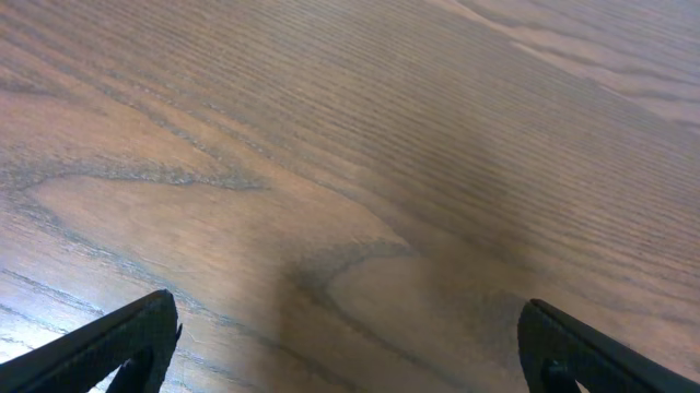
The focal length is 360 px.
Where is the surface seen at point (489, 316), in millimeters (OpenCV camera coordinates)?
(74, 63, 183)

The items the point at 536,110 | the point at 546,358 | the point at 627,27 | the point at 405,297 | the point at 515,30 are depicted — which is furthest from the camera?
the point at 627,27

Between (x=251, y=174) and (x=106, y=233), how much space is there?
0.225 feet

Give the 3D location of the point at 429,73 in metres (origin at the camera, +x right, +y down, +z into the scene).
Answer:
(0.054, -0.080, 0.232)

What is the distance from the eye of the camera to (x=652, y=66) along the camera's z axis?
0.962ft

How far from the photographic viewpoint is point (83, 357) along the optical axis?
0.062 metres

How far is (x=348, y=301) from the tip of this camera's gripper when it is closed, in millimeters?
77

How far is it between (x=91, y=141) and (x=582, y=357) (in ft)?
0.669

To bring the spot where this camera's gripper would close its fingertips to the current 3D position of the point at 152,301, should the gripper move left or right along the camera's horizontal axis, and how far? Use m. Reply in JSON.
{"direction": "left", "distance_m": 0.046}

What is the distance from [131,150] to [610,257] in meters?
0.275

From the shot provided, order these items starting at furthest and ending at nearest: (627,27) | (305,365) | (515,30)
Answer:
(627,27) > (515,30) > (305,365)

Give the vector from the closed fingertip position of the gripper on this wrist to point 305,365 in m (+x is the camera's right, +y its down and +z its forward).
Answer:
(-0.018, 0.041, 0.062)

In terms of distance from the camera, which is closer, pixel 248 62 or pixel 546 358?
pixel 546 358

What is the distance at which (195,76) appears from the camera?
0.193 metres

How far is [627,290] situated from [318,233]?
0.611 ft

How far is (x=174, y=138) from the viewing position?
0.584ft

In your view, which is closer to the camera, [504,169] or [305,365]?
[305,365]

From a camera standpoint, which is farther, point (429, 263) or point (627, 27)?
point (627, 27)

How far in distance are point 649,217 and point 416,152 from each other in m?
0.165

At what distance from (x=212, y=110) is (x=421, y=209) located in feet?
0.408

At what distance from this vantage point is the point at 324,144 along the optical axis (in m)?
0.196

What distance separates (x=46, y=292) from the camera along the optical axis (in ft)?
0.472

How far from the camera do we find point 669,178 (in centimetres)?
25.0

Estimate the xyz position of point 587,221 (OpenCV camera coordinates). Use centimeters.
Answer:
(15.0, 1.6, 22.0)

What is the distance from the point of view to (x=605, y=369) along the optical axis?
6.5 cm

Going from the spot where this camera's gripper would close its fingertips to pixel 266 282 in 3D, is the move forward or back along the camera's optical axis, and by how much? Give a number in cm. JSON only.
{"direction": "forward", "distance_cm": 7.0}

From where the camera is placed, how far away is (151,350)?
8.3 centimetres
